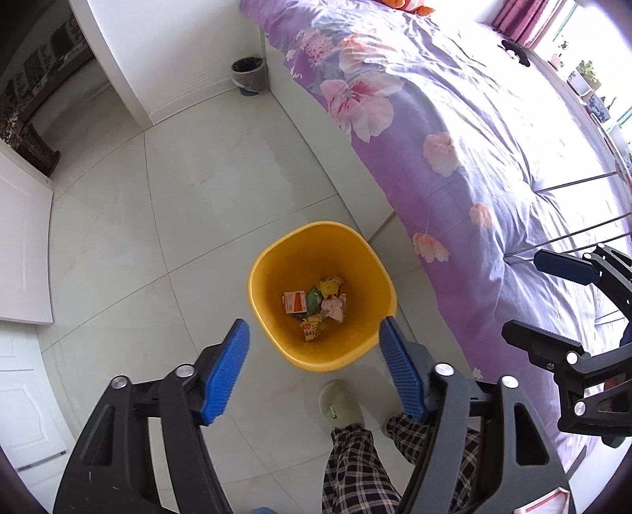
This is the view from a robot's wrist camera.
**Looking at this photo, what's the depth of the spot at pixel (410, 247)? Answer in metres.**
0.563 metres

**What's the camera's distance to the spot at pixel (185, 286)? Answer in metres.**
0.716 metres

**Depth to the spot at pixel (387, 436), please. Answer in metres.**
0.630 metres

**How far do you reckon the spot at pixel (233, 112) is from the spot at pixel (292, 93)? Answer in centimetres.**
32.3 centimetres

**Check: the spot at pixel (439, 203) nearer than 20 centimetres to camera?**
no

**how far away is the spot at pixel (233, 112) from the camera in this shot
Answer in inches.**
35.4 inches

